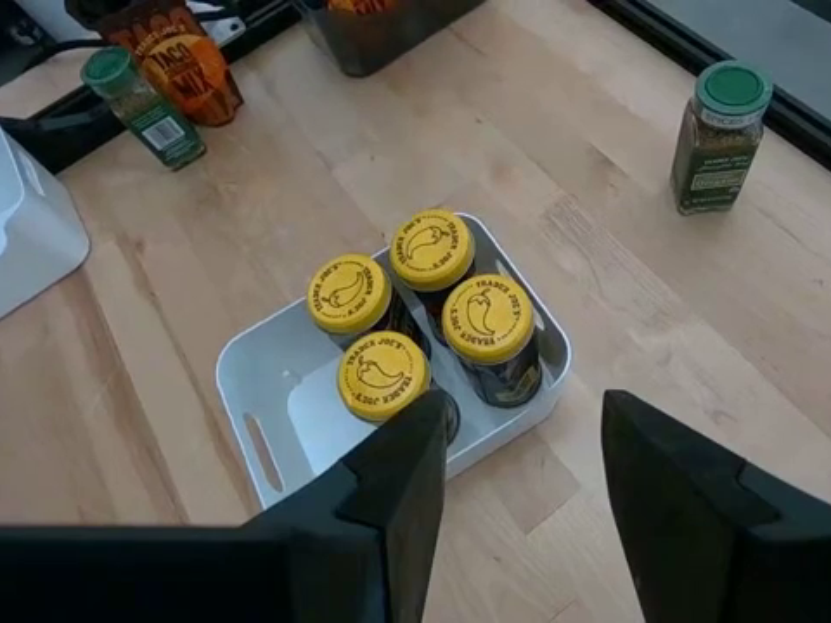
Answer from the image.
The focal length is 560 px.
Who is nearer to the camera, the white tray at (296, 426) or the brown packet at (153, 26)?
The white tray, I think.
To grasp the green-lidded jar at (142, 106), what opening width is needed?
About 3.9cm, judging by the image.
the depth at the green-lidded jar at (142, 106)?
It's about 48.0cm away.
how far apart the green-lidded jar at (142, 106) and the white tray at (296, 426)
Around 31.2cm, point to point.
